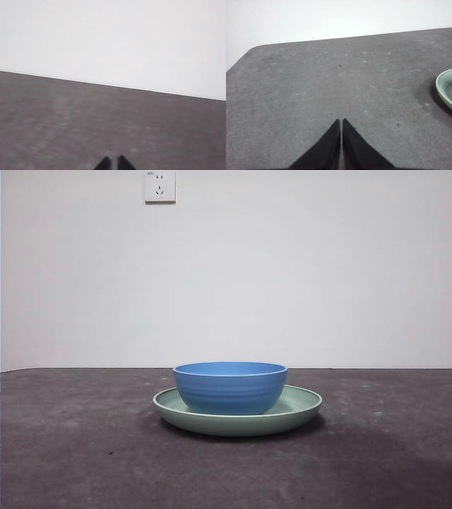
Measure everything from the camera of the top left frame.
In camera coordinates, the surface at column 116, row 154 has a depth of 47.7 cm.
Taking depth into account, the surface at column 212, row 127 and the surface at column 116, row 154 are 22.4 cm apart.
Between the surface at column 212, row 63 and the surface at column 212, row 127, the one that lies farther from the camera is the surface at column 212, row 63.
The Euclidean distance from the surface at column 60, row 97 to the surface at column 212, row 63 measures 36.9 cm.
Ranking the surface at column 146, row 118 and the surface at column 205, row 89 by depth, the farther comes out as the surface at column 205, row 89.
